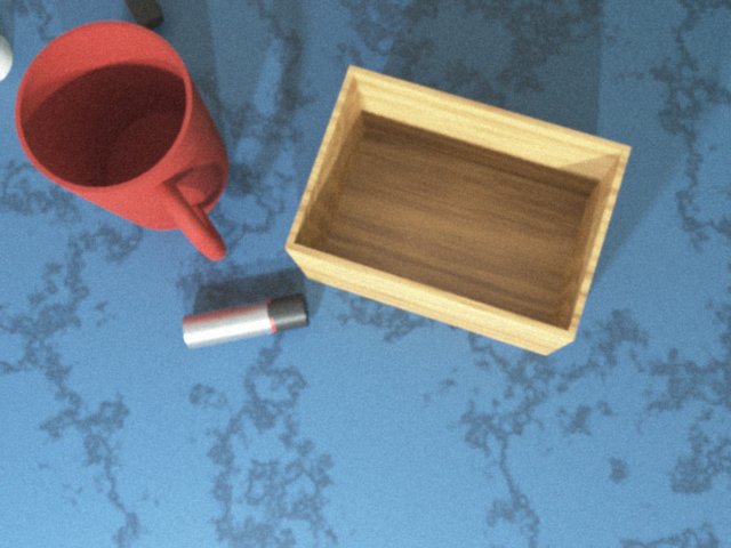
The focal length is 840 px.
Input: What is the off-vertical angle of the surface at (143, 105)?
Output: 4 deg
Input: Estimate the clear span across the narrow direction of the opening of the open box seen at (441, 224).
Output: 85mm
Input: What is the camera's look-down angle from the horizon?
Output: 79 deg
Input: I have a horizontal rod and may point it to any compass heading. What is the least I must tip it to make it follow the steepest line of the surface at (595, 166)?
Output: 90 deg
